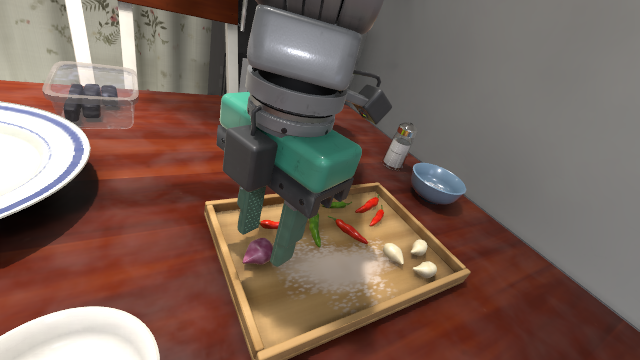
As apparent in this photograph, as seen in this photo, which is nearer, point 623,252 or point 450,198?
point 450,198

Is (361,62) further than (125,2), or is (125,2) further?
(361,62)

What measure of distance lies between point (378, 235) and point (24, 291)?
1.103ft

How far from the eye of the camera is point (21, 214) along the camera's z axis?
27.9cm

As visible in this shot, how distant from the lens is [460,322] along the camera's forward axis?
30.9 centimetres

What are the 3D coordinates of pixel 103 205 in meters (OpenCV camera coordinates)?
(-0.227, 0.027, 0.313)

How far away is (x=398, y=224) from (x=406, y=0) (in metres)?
2.450

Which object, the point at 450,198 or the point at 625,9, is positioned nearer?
the point at 450,198

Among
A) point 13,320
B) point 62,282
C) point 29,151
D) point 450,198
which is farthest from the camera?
point 450,198

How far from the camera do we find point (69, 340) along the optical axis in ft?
0.636

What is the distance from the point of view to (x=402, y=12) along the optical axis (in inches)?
92.44

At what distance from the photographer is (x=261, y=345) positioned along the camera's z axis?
0.718 feet

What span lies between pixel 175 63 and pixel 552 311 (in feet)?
6.030

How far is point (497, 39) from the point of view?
1.773 meters

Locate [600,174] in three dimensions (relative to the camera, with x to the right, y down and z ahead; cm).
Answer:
(134.4, -2.6, 143.0)

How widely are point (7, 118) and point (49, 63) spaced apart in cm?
151.4

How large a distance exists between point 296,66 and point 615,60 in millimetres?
1862

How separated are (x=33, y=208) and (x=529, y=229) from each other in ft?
6.768

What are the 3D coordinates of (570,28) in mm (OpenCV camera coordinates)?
(1245, -753, 1483)

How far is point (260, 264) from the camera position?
11.46 inches

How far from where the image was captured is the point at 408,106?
237.0 centimetres

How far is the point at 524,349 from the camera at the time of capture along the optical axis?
0.989 ft

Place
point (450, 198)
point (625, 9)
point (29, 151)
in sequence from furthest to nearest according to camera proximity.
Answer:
point (625, 9)
point (450, 198)
point (29, 151)
